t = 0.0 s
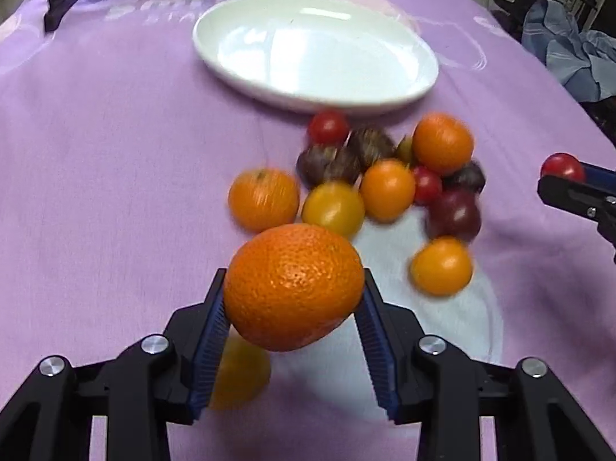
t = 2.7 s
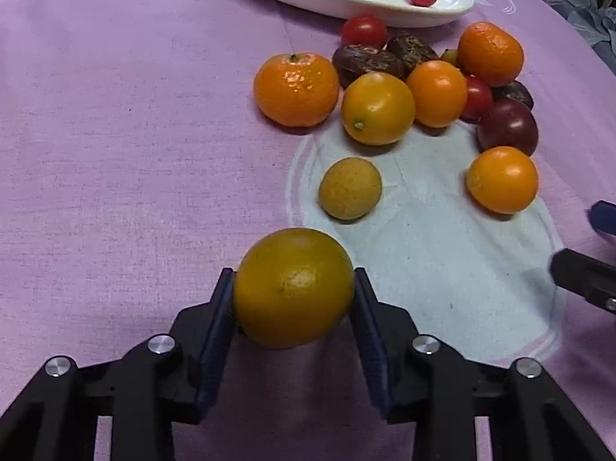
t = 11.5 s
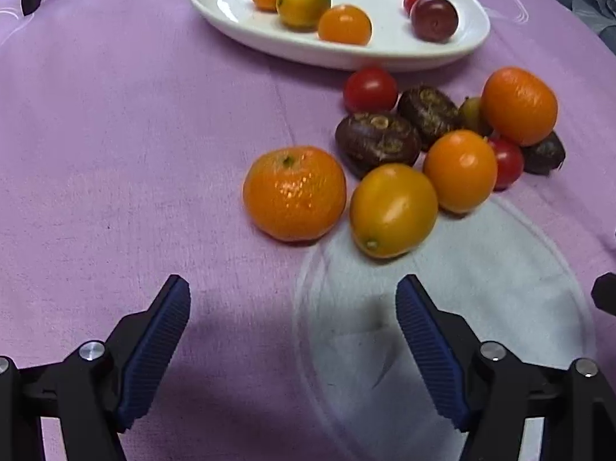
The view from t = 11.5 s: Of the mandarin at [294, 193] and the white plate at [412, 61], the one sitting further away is the white plate.
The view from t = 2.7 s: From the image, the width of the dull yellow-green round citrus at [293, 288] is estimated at 0.04 m.
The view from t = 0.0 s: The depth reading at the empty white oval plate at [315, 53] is 0.36 m.
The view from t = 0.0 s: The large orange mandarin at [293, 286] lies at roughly 0.09 m from the camera.
